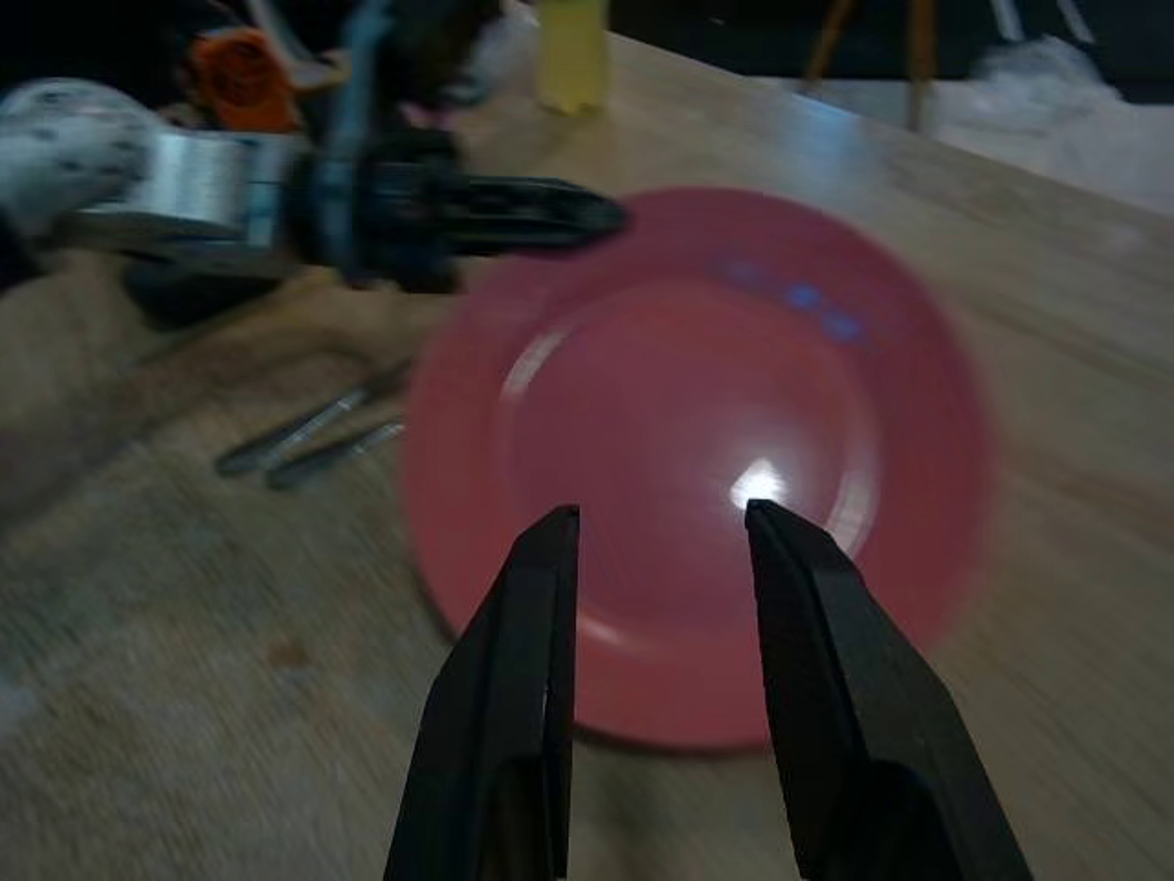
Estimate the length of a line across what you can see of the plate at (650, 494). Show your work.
Actual span ≈ 22.1 cm
Opposite edges: (429, 597), (965, 348)
Span in the image = √((965 - 429)² + (597 - 348)²) = 591 px
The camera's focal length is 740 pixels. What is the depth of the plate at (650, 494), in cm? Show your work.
Depth = focal length · actual span / span in the image = 740 · 22.1 / 591 = 27.7 cm
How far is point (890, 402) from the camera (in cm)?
29.1
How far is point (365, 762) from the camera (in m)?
0.243
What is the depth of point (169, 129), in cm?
27.1
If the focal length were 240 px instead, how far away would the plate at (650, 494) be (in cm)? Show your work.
Depth = focal length · actual span / span in the image = 240 · 22.1 / 591 = 9.0 cm
